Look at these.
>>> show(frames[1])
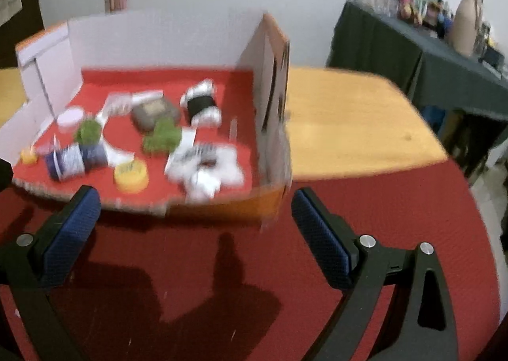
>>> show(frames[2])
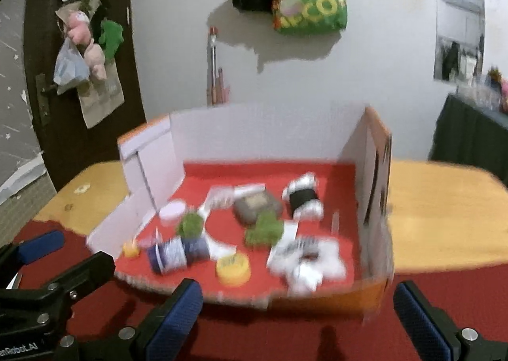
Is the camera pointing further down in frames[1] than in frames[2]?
Yes.
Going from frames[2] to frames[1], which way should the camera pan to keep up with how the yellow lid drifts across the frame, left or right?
Left.
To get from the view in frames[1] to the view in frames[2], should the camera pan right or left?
Left.
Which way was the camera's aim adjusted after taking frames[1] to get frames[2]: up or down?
Up.
